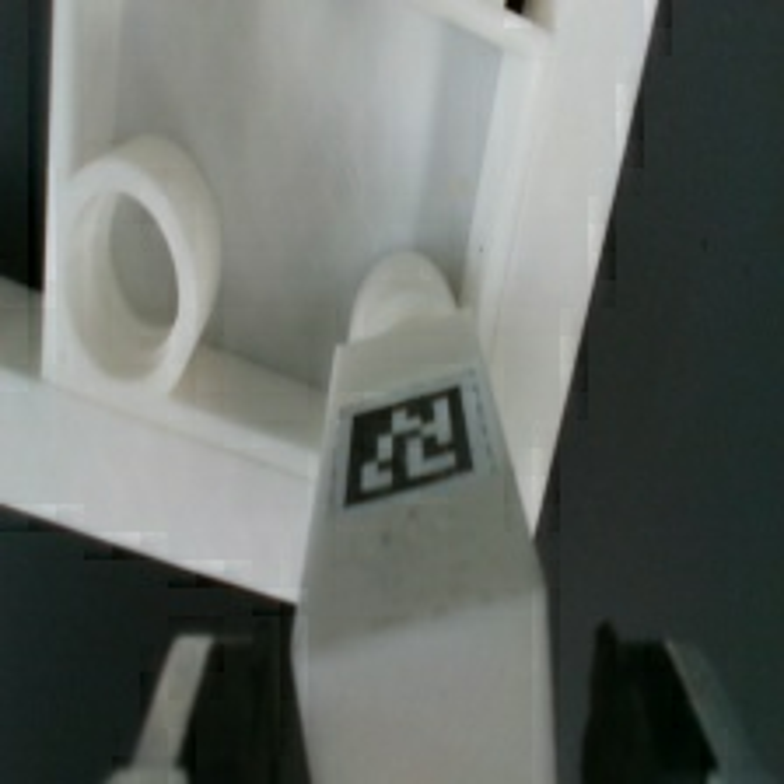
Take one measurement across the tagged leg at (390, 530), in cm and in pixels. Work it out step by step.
True span ≈ 3.0 cm
Edge pixels: (313, 530), (526, 530)
Span in pixels = 526 − 313 = 213 px
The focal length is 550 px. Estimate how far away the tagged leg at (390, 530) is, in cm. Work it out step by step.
Depth = focal length × true span ÷ span in pixels = 550 × 3.0 ÷ 213 = 7.7 cm
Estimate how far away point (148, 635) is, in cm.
17.6
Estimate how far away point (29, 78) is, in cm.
14.1
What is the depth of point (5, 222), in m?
0.148
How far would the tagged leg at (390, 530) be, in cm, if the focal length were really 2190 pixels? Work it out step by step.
Depth = focal length × true span ÷ span in pixels = 2190 × 3.0 ÷ 213 = 30.8 cm
